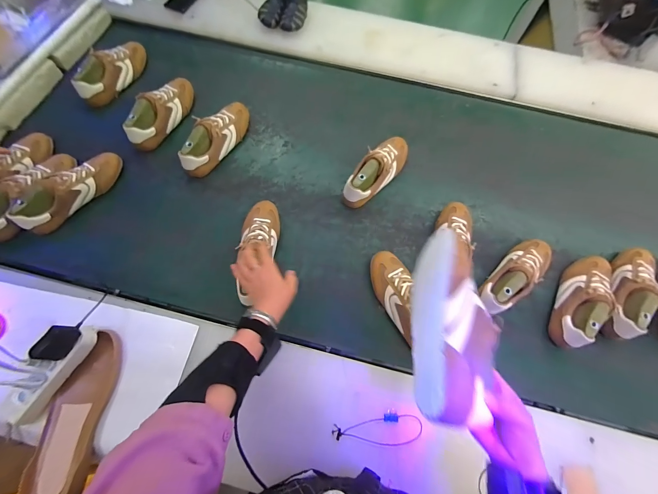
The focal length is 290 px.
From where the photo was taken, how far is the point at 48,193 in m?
0.655

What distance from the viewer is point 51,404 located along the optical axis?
51.5cm

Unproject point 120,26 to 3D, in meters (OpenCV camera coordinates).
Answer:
(-0.702, -0.743, 0.978)

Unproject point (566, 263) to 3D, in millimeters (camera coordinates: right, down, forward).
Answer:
(603, 42, 734)

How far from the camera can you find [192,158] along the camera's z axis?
0.715 meters

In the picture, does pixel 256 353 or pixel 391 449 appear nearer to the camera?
pixel 256 353

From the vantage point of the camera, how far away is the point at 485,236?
756 mm

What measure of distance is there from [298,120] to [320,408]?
2.444 ft

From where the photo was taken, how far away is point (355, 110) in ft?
2.673

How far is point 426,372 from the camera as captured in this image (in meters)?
0.352

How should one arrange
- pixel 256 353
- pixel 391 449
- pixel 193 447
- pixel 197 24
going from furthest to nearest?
pixel 197 24, pixel 391 449, pixel 256 353, pixel 193 447

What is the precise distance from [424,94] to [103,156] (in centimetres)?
86.6

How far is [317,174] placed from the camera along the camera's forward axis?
785 millimetres

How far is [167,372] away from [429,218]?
0.695 metres

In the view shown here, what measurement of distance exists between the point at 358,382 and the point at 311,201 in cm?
44.4

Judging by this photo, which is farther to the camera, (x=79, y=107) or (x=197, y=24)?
(x=197, y=24)

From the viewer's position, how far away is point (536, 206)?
859 millimetres

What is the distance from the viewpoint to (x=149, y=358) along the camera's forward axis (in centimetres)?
56.9

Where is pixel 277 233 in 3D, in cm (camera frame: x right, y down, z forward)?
(-12.2, -3.3, 68.6)

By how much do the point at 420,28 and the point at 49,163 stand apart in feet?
3.621

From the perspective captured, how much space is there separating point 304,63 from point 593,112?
99.8 centimetres

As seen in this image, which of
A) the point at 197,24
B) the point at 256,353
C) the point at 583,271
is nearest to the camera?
the point at 256,353

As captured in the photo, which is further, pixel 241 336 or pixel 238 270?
pixel 238 270
